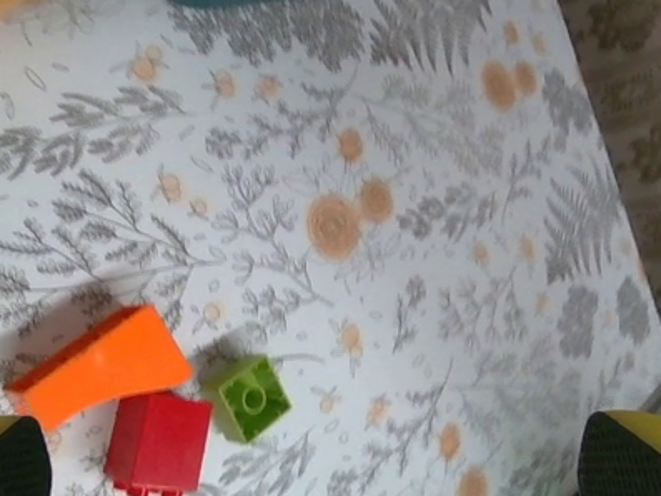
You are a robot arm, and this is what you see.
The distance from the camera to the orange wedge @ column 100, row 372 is 26.3 centimetres.
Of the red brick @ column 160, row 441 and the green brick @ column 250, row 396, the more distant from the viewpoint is the green brick.
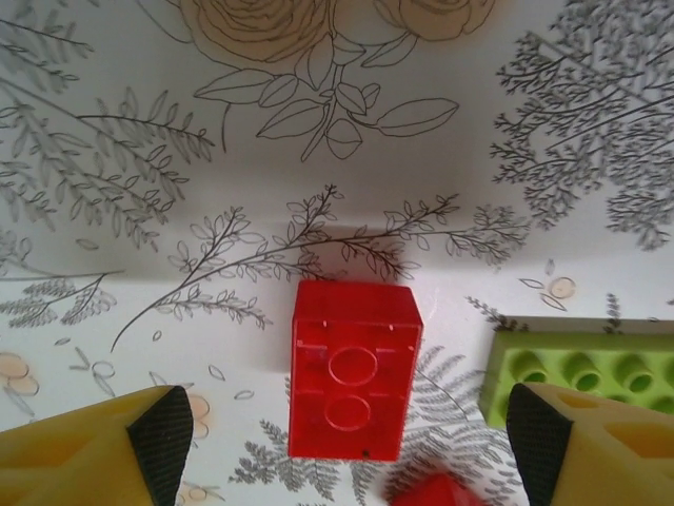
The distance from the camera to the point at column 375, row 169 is 10.7 centimetres.
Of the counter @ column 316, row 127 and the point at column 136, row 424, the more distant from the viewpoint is the counter @ column 316, row 127.
